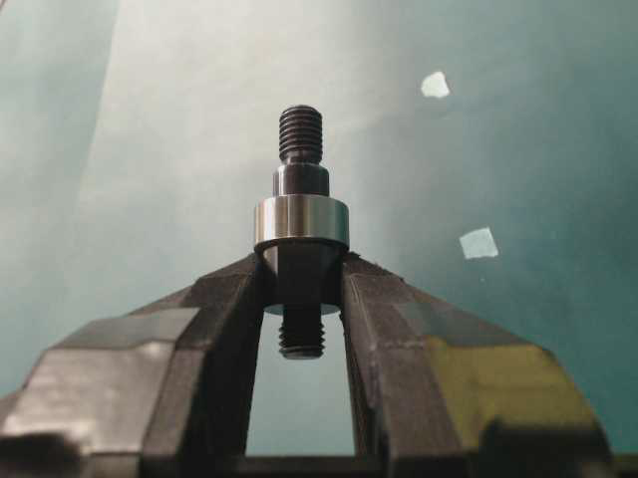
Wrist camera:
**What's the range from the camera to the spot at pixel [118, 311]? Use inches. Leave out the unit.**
10.9

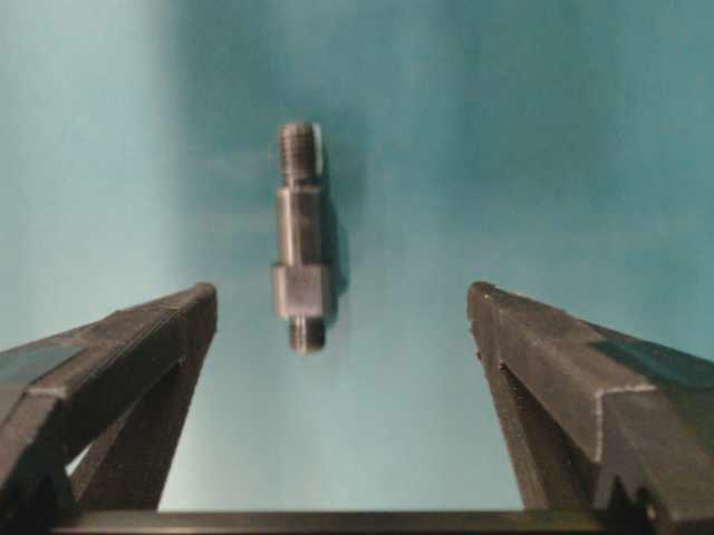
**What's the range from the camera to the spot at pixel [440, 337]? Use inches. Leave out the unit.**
9.0

